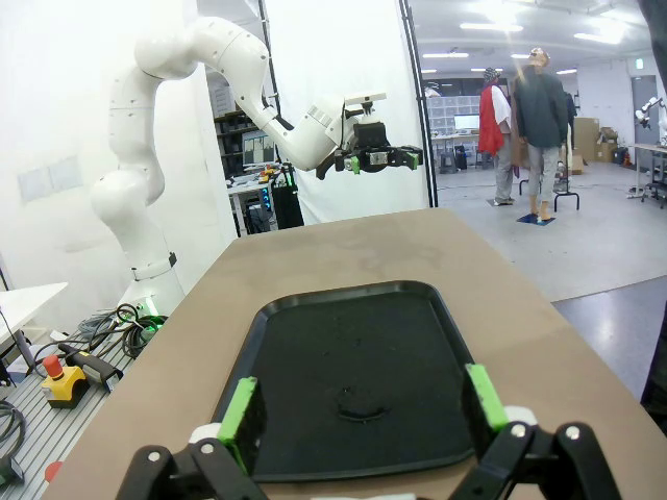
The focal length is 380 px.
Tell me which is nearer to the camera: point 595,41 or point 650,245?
point 650,245

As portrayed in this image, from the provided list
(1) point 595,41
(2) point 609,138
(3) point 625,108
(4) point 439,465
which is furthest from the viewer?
(2) point 609,138

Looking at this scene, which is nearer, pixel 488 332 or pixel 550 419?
pixel 550 419

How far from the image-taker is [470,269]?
23.46 inches

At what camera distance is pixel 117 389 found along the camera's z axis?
41.2 cm

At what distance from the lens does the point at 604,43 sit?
4.568 meters

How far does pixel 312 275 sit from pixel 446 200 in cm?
444.9

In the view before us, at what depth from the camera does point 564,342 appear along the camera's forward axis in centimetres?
37.1

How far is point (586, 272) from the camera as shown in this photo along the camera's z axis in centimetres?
236.5

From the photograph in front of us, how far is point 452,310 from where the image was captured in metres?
0.483

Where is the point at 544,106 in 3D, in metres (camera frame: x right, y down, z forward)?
(2.066, -1.512, 3.030)

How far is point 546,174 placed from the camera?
3391 millimetres

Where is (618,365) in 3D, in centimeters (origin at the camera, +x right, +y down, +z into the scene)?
(140.9, 51.8, 140.9)

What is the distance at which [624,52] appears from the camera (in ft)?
14.867

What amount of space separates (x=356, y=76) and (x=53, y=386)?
87.29 inches

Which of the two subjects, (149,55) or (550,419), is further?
(149,55)

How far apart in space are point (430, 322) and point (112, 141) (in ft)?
2.439

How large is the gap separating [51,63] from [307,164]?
1980 millimetres

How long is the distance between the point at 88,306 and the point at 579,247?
384.4 cm

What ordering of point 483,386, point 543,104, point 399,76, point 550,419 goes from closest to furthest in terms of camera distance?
point 483,386 < point 550,419 < point 399,76 < point 543,104

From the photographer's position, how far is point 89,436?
32.6cm

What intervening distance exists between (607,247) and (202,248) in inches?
126.66

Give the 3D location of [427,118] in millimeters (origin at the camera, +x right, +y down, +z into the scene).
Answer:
(625, -951, 2308)
